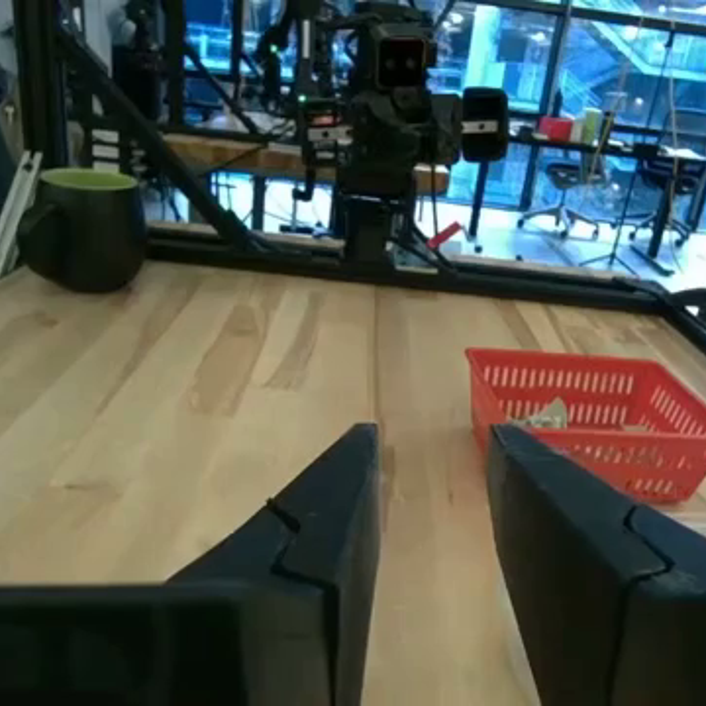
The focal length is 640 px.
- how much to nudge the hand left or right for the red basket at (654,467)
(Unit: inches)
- 5.9 inches to the right
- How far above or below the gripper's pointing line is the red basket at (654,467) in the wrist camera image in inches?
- 5.8 inches down
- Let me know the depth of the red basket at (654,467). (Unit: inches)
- around 15.2 inches
